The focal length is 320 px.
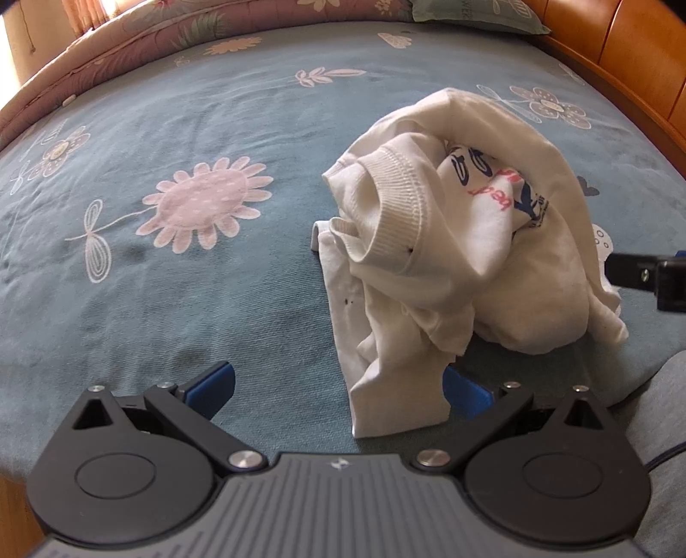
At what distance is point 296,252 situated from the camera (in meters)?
0.25

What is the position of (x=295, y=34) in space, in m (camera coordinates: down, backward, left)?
(-0.641, -0.606, 0.111)

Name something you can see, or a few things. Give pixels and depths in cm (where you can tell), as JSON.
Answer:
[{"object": "blue flowered bedspread", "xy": [214, 128], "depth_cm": 36.9}, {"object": "crumpled white T-shirt", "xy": [463, 240]}]

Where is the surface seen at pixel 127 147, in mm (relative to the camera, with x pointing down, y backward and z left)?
(-214, -365, 318)

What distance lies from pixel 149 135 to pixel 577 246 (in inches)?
21.07

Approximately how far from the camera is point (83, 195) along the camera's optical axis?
31.6 cm

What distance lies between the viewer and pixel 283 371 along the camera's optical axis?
0.21 meters

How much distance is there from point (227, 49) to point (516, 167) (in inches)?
29.68

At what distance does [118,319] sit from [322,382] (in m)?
0.18

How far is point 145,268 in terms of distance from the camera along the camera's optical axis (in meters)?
0.25

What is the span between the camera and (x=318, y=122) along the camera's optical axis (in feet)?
1.17

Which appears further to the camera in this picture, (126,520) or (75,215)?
(75,215)

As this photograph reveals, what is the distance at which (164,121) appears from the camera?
0.39m

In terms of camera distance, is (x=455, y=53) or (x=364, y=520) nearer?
(x=364, y=520)

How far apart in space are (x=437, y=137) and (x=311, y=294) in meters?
0.14

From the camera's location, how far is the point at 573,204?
0.18 metres

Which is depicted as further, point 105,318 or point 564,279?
point 105,318

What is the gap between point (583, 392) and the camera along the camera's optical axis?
0.244 feet
